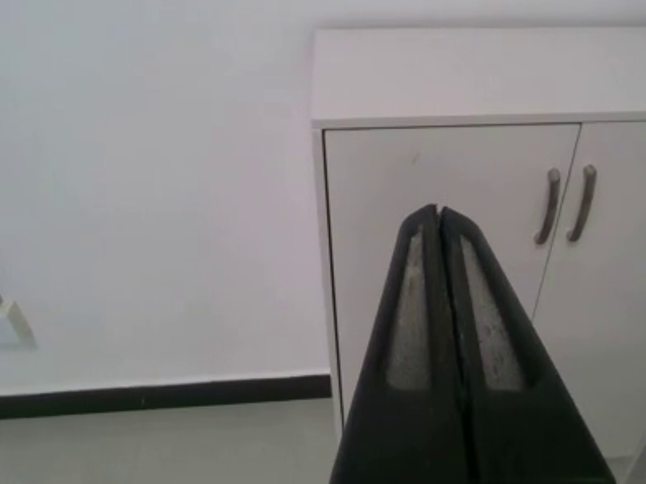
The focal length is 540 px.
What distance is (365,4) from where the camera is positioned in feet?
2.174

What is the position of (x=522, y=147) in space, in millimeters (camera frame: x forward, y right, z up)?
(474, 182, 86)

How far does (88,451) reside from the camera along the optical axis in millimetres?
1072

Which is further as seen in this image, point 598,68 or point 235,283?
point 235,283

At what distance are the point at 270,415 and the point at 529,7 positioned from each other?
2.790 feet

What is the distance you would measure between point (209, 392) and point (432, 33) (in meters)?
0.785

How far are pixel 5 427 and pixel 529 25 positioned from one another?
46.10 inches

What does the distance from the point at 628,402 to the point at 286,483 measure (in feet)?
1.975

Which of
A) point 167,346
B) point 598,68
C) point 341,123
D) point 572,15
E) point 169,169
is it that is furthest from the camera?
point 167,346

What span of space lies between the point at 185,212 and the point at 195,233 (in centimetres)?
4.0

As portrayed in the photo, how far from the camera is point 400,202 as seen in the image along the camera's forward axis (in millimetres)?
503

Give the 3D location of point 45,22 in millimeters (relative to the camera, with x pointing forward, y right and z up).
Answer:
(688, -322, 259)

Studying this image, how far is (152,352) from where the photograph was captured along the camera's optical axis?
3.396ft

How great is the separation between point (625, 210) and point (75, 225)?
75.6 cm

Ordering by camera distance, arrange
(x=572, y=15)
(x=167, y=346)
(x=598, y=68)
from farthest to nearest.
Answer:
(x=167, y=346)
(x=572, y=15)
(x=598, y=68)

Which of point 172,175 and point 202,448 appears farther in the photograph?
point 202,448

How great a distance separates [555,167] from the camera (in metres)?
0.490

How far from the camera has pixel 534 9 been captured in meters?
0.660

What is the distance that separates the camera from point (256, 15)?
67.5 cm

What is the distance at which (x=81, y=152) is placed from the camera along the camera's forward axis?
0.791 m

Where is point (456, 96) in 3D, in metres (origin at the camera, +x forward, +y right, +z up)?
(0.483, 0.122, 0.132)

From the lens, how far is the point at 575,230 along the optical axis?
528 mm
